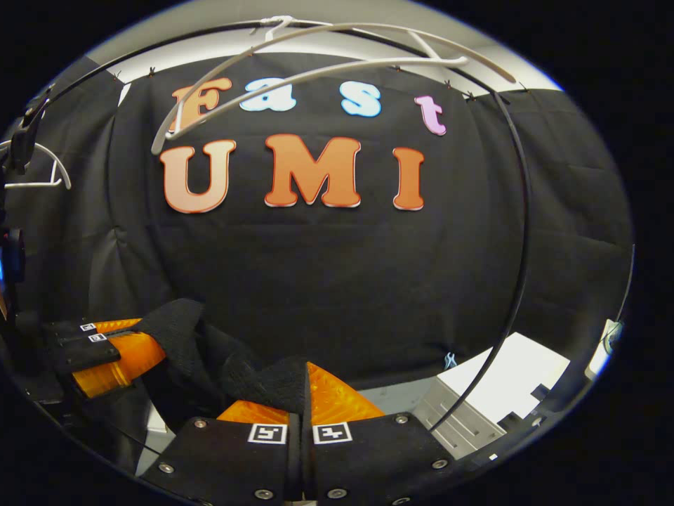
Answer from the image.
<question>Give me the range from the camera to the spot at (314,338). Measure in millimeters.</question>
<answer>1007 millimeters</answer>
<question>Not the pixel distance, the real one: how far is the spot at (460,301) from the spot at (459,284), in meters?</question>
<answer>0.127 meters</answer>
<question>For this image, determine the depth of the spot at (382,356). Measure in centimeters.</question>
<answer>115.7 centimeters</answer>
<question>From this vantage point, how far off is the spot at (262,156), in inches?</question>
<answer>29.9 inches</answer>
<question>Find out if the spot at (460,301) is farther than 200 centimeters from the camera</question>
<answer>no</answer>
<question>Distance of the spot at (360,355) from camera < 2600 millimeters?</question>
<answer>yes</answer>
